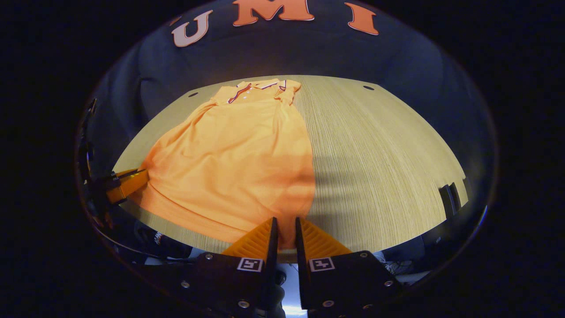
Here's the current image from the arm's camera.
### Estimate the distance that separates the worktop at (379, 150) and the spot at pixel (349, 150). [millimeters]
About 63 millimeters, straight-line.

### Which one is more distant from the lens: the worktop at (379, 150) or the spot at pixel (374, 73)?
Probably the spot at pixel (374, 73).

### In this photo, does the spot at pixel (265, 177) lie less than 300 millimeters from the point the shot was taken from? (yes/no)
Yes

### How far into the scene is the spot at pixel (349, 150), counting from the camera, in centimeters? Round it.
Around 21 centimeters.

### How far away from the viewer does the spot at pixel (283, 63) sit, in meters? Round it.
Roughly 0.51 meters from the viewpoint.

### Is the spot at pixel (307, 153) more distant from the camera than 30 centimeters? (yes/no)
No

